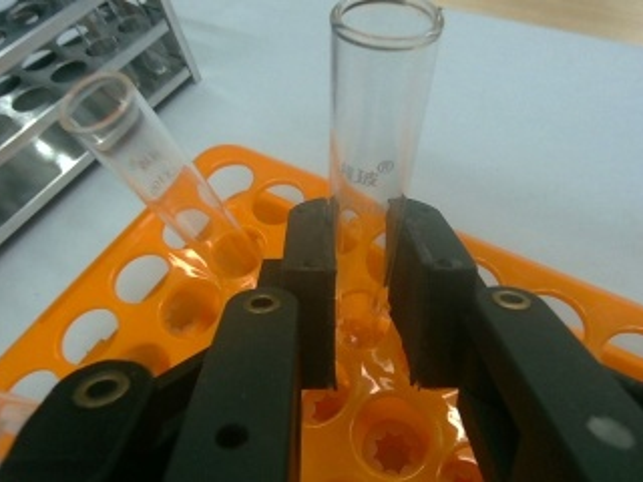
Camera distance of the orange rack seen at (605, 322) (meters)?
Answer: 0.111 m.
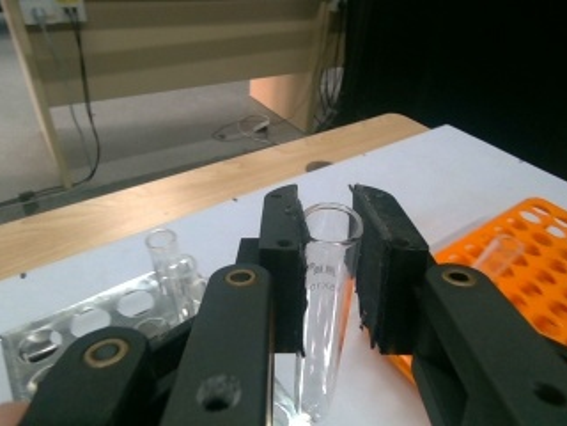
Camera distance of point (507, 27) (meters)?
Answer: 1.086 m.
